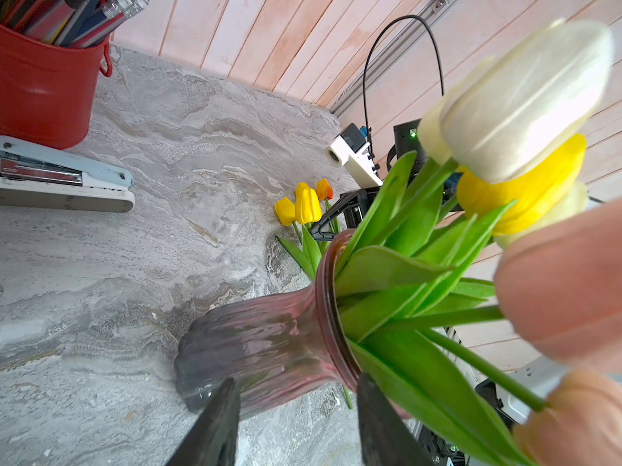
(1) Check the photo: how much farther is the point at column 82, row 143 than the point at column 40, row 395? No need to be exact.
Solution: about 90mm
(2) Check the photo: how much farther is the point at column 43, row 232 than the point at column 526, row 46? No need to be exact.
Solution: about 144mm
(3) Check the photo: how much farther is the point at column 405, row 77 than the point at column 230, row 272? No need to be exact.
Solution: about 394mm
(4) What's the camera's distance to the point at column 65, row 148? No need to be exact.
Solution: about 255mm
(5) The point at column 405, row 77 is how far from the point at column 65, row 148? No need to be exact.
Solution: about 761mm
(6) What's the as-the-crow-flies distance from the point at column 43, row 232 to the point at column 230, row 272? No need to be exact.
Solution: about 182mm
